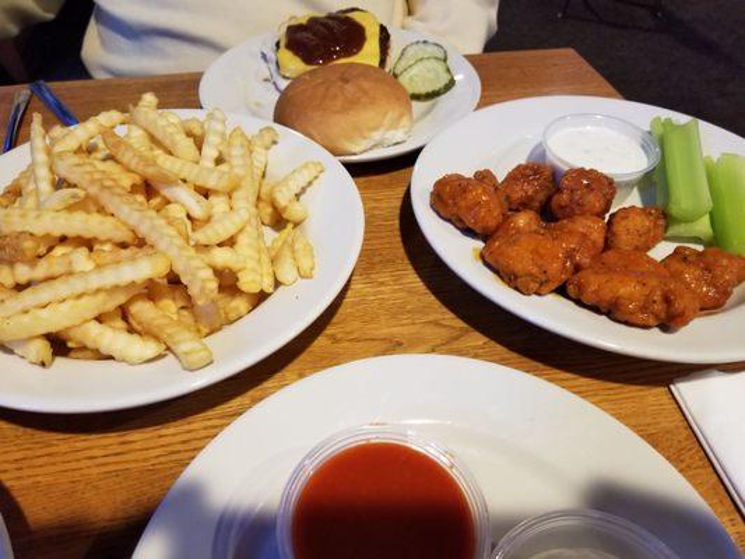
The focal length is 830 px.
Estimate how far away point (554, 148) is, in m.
0.553
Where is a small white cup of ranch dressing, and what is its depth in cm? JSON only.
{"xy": [601, 148], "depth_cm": 55.7}
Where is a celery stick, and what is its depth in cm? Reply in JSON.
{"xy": [685, 171], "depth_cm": 52.6}
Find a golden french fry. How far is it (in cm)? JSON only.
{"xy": [143, 225], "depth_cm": 41.7}
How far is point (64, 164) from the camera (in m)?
0.439
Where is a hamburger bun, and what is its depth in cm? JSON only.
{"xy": [347, 108], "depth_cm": 57.3}
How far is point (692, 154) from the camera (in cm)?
53.4
